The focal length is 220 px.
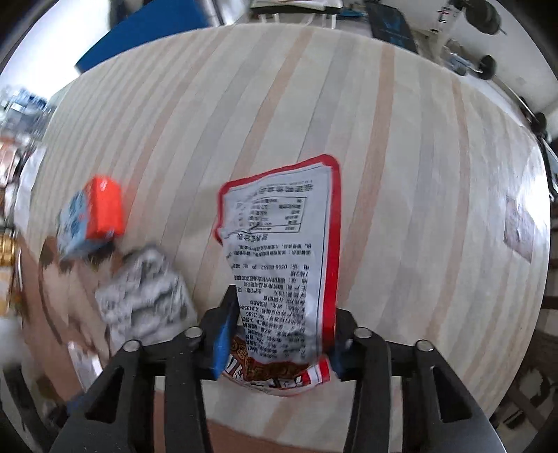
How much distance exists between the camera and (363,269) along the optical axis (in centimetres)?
11.6

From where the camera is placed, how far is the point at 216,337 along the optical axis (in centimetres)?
7.3

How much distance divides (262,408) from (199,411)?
10.5cm

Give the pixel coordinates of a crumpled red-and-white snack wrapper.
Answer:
(283, 244)

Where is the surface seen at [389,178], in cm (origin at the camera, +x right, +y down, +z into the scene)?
(7.0, -3.7, 11.8)

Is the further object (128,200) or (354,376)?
(128,200)

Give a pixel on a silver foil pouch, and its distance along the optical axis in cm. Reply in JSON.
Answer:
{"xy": [147, 293], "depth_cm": 12.9}

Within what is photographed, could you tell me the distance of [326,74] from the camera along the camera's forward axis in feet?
0.421

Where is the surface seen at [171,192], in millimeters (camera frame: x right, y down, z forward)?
(-73, -31, 135)

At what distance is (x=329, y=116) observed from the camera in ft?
0.411

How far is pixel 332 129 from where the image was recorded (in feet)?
0.408

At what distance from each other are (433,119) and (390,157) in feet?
0.207

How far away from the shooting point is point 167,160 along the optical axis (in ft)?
0.451

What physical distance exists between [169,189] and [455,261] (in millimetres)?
203

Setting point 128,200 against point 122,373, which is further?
point 128,200

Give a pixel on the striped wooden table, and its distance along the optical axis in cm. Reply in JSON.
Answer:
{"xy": [383, 139], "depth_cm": 12.0}

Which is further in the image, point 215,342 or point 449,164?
point 449,164

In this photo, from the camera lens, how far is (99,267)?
139 millimetres

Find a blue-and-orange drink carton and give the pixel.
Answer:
(90, 216)

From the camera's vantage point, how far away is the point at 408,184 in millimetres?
116

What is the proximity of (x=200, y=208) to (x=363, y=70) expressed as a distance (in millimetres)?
167
